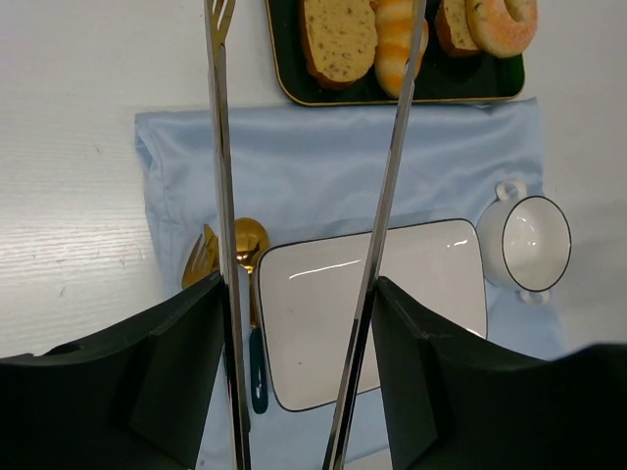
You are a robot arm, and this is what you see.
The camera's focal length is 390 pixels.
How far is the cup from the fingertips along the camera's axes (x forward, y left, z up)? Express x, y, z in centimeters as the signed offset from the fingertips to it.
(30.9, -25.8, 2.6)
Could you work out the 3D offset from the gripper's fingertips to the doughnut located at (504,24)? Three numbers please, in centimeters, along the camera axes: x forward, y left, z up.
(24.9, -20.5, 24.0)
